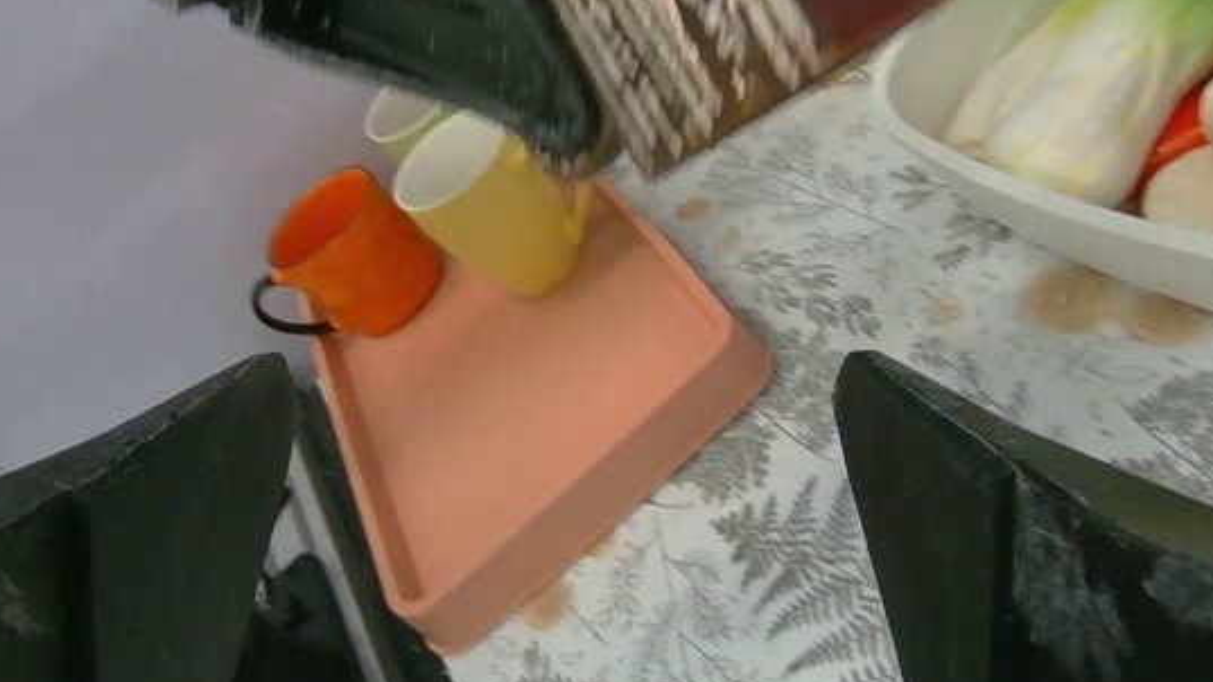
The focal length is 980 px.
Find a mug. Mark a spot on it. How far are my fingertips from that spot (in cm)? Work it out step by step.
Where the fingertips would meet: at (564, 375), depth ≈ 14.9 cm
Mug: at (351, 254), depth ≈ 63.4 cm
Forward = object depth - fingertip depth = 63.4 - 14.9 = 48.5 cm
Right of the fingertips ≈ -14.1 cm
Down from the fingertips ≈ -1.9 cm
Total distance = √(forward² + right² + down²) = √(48.5² + (-14.1)² + (-1.9)²) = 50.5 cm
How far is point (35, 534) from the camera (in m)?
0.081
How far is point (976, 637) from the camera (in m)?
0.100
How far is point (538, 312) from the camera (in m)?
0.608
